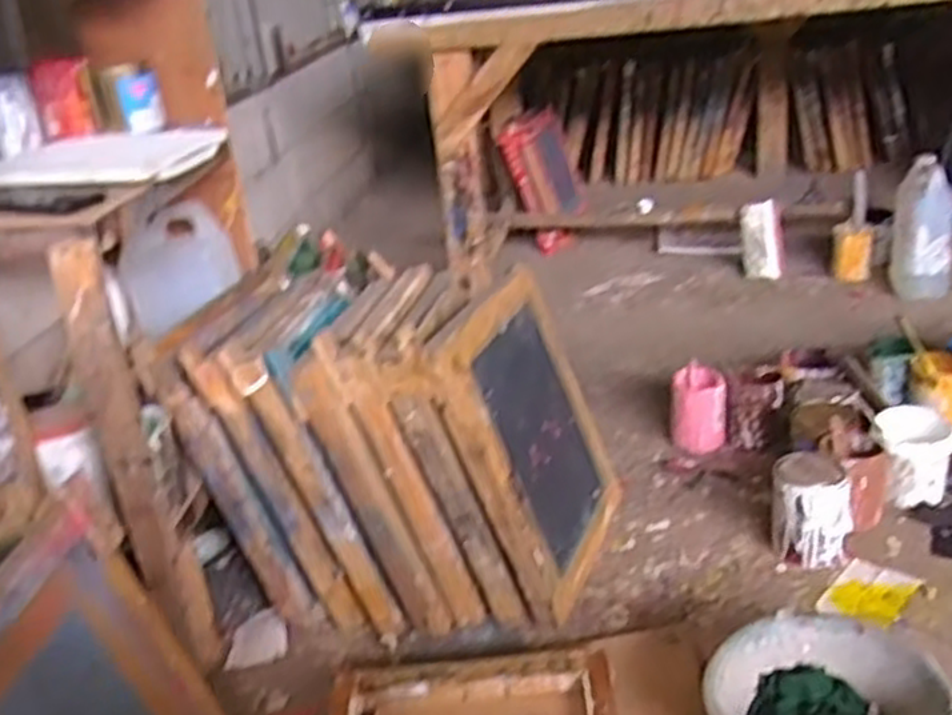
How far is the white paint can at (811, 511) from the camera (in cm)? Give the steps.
Edges: (811, 452), (812, 570)
Real size ~ 17.3 cm
Apparent size = sqrt((812 - 811)**2 + (570 - 452)**2) = 118 px
Focal length ~ 930 px
Depth = focal length * real size / apparent size = 930 * 17.3 / 118 = 136.3 cm
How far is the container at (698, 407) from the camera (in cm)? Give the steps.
Edges: (697, 360), (695, 455)
Real size ~ 17.9 cm
Apparent size = sqrt((697 - 695)**2 + (455 - 360)**2) = 95 px
Depth = focal length * real size / apparent size = 930 * 17.9 / 95 = 175.2 cm
